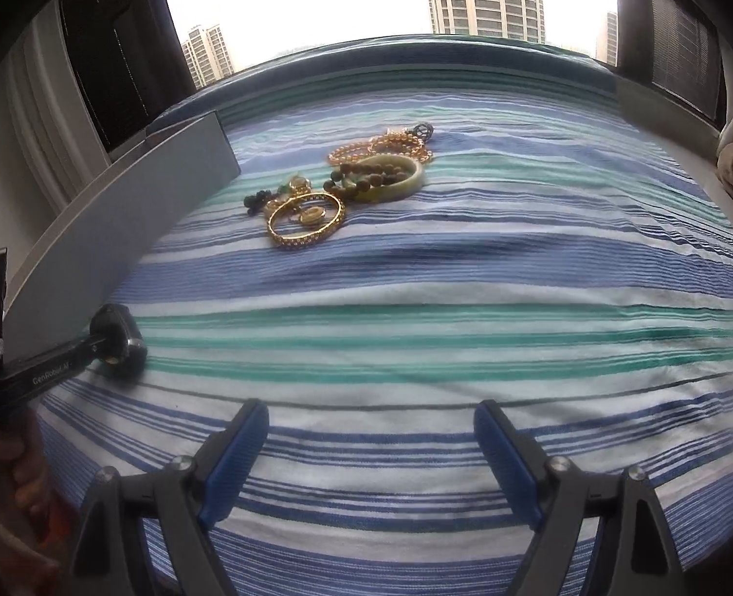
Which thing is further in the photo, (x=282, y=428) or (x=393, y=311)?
(x=393, y=311)

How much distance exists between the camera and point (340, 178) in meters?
0.26

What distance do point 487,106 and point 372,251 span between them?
1.365 feet

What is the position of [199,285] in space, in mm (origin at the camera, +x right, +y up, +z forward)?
(-138, 12, 222)

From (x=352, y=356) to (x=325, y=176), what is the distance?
21.6 centimetres

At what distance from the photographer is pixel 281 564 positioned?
9.1 centimetres

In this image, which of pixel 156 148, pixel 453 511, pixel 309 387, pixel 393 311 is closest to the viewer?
pixel 453 511

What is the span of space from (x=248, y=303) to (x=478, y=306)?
14.9 cm

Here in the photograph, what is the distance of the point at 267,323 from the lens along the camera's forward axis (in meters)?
0.18

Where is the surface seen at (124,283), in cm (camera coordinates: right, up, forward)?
(-26.7, 2.1, 25.2)

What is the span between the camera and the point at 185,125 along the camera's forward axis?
0.998 feet

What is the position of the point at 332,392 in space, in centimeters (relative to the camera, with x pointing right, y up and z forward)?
(-1.7, -4.8, 14.7)

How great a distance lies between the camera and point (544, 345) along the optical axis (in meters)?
0.14

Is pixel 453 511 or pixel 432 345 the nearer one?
pixel 453 511

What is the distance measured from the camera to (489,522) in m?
0.09

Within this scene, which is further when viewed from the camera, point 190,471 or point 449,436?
point 449,436

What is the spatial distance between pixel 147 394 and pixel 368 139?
1.186 ft

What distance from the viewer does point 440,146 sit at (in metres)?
0.31

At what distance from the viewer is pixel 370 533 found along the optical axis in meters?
0.10

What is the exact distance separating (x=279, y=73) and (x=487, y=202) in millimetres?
592

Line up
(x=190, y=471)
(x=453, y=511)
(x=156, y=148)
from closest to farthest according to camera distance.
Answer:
(x=190, y=471) → (x=453, y=511) → (x=156, y=148)

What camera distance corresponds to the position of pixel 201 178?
0.31 metres

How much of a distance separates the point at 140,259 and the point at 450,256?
326 millimetres
